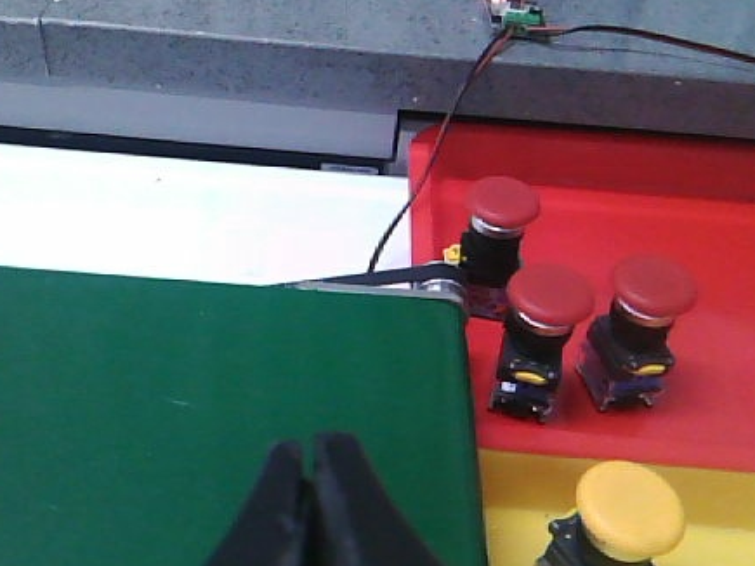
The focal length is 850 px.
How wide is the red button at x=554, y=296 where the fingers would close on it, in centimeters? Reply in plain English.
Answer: For the red button at x=554, y=296, the width is 3.7 cm.
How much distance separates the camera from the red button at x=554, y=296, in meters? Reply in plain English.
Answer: In this image, the depth of the red button at x=554, y=296 is roughly 0.382 m.
